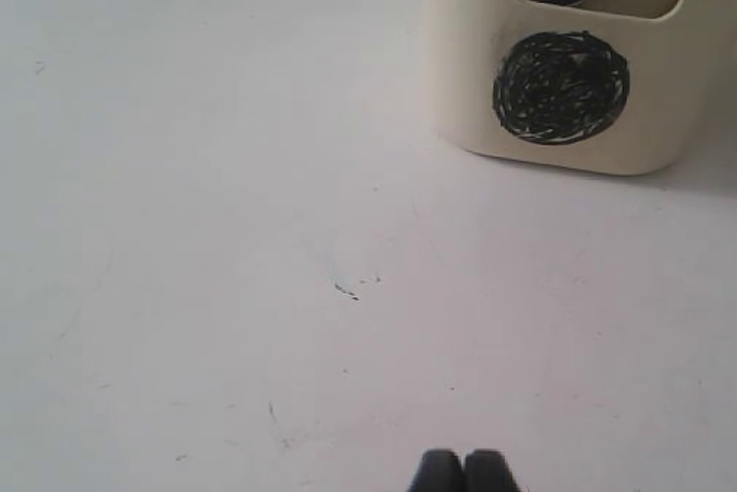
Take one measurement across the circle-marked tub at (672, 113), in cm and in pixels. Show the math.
Physical size ~ 11.0 cm
Edge pixels: (430, 86), (708, 86)
Size in pixels = 708 - 430 = 278 px
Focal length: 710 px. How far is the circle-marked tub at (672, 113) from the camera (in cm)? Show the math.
Depth = focal length * physical size / size in pixels = 710 * 11.0 / 278 = 28.1 cm
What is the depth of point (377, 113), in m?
0.34
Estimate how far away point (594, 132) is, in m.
0.29
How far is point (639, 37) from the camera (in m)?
0.25
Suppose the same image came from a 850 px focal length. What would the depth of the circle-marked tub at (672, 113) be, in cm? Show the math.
Depth = focal length * physical size / size in pixels = 850 * 11.0 / 278 = 33.6 cm
